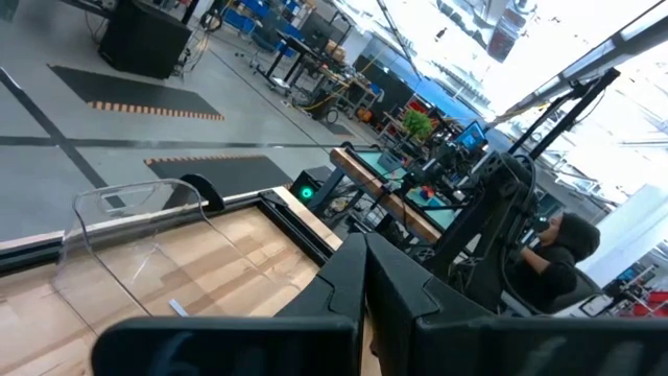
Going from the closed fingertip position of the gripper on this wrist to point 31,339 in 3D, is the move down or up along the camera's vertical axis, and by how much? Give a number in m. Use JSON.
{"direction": "down", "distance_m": 0.121}

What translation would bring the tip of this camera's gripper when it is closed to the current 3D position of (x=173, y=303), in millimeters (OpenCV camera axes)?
(-222, 128, 329)

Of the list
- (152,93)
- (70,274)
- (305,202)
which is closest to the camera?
(70,274)

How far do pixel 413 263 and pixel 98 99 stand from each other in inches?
116.93

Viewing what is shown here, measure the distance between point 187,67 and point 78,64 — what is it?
5.057 ft

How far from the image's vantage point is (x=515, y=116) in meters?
4.37

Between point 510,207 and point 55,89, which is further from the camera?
point 55,89

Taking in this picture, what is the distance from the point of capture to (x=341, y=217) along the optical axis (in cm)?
277.2

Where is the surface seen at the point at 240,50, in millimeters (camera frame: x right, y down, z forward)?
(-1611, -2361, 5681)

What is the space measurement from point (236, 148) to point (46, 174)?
1669 mm

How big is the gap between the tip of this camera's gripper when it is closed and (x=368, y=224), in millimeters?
2698

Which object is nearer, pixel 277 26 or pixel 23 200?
pixel 23 200

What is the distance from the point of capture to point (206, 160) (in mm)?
2685

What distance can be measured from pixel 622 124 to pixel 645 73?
833 mm

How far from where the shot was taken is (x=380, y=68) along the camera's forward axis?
16.459 feet

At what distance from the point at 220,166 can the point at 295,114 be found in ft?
8.88

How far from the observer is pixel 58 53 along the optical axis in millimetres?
2562

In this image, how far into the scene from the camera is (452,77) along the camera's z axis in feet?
15.46

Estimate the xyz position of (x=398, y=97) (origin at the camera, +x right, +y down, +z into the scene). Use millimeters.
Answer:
(920, -1378, 5010)

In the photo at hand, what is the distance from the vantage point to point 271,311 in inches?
21.28

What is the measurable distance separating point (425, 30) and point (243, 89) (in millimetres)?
2705

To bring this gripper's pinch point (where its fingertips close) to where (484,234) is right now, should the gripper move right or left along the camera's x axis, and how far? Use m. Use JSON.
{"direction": "right", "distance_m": 0.233}

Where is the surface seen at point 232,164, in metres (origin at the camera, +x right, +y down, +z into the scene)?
(-0.890, -0.224, 2.898)

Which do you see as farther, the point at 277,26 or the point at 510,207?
the point at 277,26

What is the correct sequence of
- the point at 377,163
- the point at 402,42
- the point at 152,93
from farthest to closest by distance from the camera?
1. the point at 402,42
2. the point at 152,93
3. the point at 377,163

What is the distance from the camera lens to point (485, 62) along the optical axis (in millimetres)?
4536

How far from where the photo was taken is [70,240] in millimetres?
364
